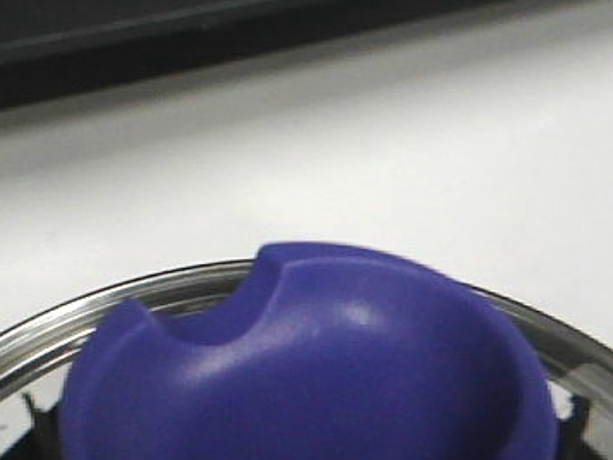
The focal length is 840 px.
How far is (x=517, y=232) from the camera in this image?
0.495m

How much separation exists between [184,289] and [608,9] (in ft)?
1.240

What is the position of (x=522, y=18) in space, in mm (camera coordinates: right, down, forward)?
(114, -112, 444)

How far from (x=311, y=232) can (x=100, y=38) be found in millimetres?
180

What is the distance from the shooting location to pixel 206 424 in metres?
0.104

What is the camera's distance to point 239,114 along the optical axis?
0.387 m

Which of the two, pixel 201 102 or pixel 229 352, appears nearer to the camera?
pixel 229 352

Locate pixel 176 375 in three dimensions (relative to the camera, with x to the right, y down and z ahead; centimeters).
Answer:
(-1.6, 1.8, 10.6)

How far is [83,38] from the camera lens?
27.4 centimetres

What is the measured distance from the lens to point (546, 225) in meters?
0.504

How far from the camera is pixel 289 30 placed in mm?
314

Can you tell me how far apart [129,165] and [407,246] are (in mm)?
165

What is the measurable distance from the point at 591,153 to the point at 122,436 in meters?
0.451

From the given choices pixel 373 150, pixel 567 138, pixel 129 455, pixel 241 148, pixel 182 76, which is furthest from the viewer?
pixel 567 138

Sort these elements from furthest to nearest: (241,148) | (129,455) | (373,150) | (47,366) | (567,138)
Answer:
(567,138) → (373,150) → (241,148) → (47,366) → (129,455)

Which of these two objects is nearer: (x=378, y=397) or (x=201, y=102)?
(x=378, y=397)

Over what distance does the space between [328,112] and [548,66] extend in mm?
138

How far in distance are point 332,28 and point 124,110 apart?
0.099m

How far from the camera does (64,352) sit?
0.551ft

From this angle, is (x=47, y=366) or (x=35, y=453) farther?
(x=47, y=366)

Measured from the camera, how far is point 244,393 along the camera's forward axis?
0.107 m

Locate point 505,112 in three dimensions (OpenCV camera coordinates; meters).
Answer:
(0.109, -0.064, 0.460)

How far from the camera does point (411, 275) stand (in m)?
0.115
